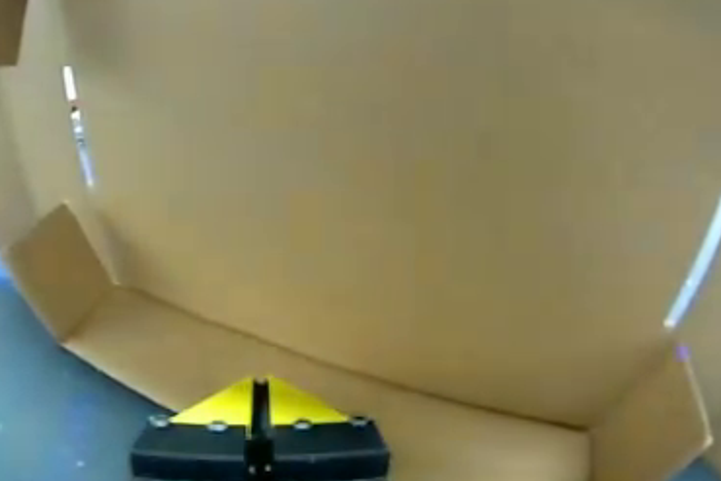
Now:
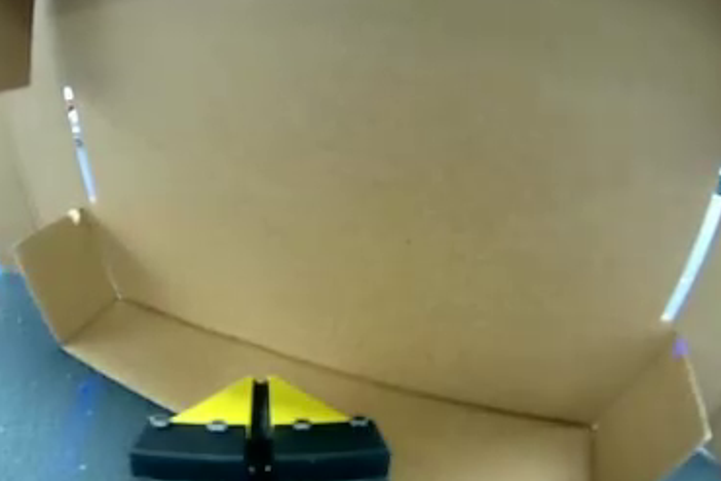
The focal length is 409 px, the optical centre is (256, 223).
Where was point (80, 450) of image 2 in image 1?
[80, 449]
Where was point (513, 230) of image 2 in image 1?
[515, 227]
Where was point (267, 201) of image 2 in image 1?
[266, 198]
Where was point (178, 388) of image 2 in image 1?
[178, 387]
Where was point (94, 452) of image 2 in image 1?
[93, 451]
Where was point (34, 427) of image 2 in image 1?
[33, 425]
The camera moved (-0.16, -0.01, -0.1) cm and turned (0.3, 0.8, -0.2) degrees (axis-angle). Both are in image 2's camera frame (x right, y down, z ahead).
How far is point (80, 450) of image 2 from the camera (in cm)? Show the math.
Match in image 1: (80, 449)
Lens distortion: too large to triangulate
Depth ≈ 9.9 cm
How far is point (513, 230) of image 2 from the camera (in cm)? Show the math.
Match in image 1: (515, 227)
Lens distortion: too large to triangulate
Depth ≈ 7.5 cm
